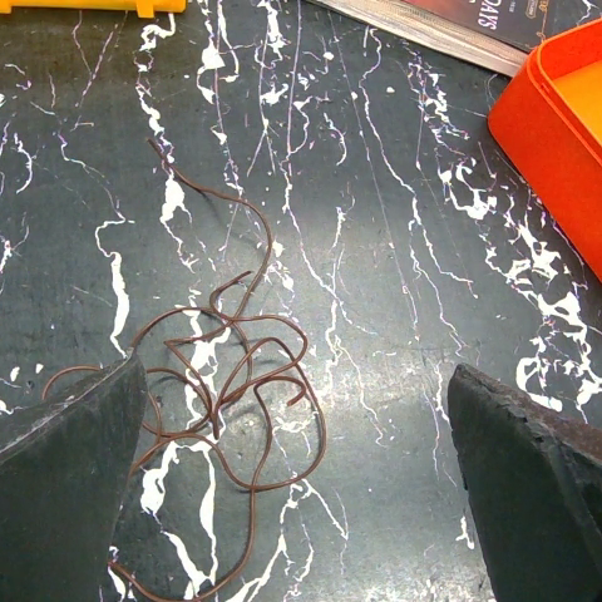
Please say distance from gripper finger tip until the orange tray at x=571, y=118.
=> About 0.258 meters.
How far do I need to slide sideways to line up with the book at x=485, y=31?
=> 0.132 meters to the right.
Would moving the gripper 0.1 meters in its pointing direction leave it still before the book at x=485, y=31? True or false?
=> true
